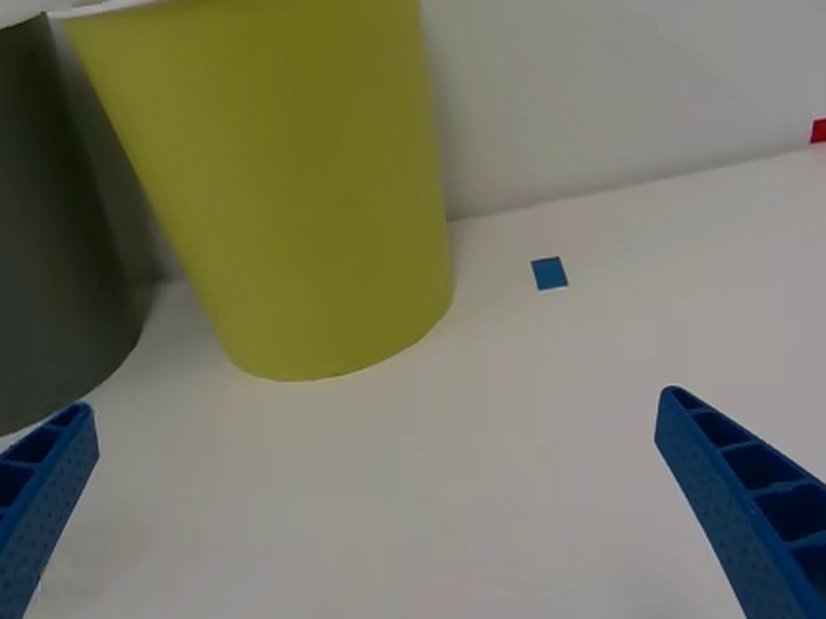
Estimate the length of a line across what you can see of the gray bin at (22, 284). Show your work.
Real span ~ 24.4 cm
Edge pixels: (31, 18), (31, 421)
Span in the image = 421 - 18 = 403 px
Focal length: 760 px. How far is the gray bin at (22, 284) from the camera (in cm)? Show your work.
Distance = focal length * real span / span in the image = 760 * 24.4 / 403 = 46.0 cm
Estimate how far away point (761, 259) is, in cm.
44.7
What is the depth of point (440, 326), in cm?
46.0
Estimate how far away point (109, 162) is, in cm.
56.4
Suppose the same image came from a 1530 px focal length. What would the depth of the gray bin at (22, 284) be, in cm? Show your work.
Distance = focal length * real span / span in the image = 1530 * 24.4 / 403 = 92.6 cm
